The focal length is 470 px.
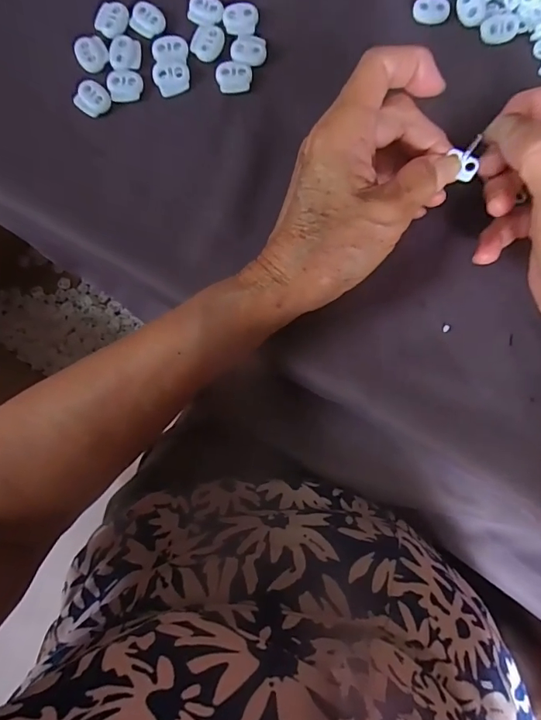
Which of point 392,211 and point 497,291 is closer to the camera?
point 392,211

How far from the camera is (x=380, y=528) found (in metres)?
0.303

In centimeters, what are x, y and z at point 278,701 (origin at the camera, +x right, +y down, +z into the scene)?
(0.3, 13.3, 18.3)

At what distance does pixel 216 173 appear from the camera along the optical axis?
11.38 inches

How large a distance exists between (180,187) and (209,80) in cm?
7.1

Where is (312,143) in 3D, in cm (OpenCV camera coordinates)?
(2.0, -10.3, 22.3)

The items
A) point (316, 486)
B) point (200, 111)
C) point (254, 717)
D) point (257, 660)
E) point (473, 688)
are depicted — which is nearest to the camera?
point (254, 717)

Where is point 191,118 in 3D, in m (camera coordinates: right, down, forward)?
(-0.050, -0.152, 0.296)

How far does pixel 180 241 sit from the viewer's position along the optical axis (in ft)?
0.941

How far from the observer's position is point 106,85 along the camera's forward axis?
0.295 metres

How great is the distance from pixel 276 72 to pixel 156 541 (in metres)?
0.314

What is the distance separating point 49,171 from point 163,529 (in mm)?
248

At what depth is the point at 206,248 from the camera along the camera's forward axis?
11.21 inches

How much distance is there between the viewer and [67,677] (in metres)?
0.189

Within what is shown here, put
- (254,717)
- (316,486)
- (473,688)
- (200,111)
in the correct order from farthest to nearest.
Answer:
(316,486)
(200,111)
(473,688)
(254,717)

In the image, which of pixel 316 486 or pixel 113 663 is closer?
pixel 113 663

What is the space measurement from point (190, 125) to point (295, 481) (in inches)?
9.69

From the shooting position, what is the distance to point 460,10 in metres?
0.293

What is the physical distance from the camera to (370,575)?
0.270 metres

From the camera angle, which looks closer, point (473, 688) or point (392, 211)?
point (392, 211)

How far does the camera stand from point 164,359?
23.7 cm

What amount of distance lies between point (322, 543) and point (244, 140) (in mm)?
250

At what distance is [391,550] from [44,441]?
208mm
